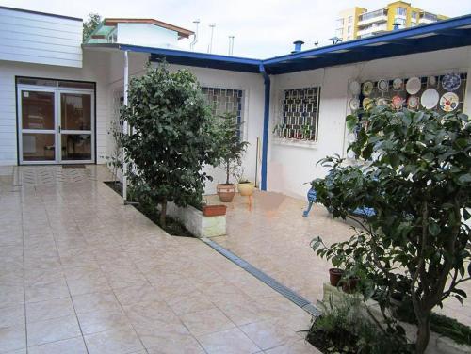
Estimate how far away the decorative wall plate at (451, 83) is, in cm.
543.8
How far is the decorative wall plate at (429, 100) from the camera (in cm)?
569.1
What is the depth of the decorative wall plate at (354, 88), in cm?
690.4
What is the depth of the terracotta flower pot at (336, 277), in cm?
310.2
